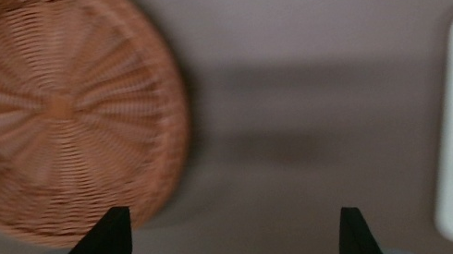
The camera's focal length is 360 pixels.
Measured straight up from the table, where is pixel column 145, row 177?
Approx. 2.5 centimeters
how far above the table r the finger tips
Approx. 22.3 centimeters
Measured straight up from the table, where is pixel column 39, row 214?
Approx. 3.2 centimeters
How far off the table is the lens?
Approx. 36.8 centimeters
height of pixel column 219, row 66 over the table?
Approx. 0.0 centimeters
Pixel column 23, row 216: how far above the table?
Approx. 3.8 centimeters
